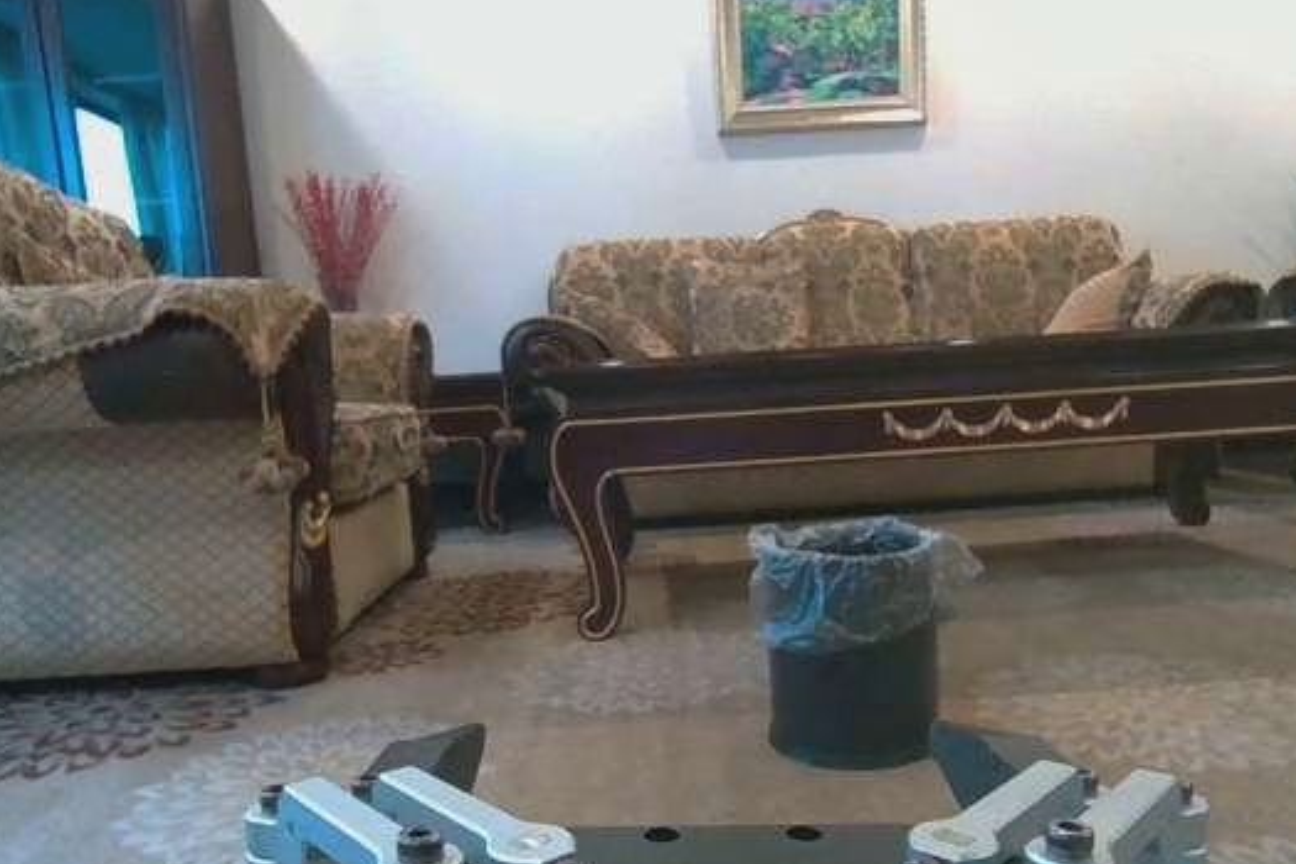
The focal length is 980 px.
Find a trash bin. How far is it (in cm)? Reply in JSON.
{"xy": [845, 593], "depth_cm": 116.3}
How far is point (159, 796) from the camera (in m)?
1.229
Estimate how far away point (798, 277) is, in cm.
345.6
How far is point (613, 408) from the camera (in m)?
1.774
